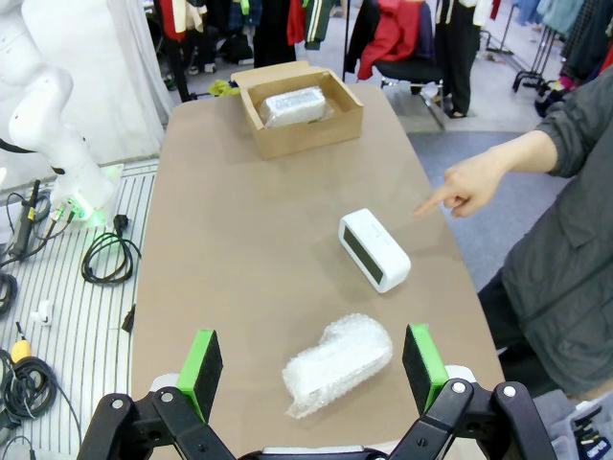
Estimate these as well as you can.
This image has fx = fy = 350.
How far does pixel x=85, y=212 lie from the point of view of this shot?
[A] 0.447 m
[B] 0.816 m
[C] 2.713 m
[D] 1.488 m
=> B
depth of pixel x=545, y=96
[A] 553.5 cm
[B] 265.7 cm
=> B
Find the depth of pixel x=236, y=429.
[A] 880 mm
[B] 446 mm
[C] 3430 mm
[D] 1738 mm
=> B
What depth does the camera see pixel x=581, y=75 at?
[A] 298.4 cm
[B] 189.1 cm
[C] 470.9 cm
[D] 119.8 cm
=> B
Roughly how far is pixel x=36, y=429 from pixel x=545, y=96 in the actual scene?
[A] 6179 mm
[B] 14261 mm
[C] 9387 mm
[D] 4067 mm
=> D
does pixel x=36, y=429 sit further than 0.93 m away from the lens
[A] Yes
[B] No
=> B
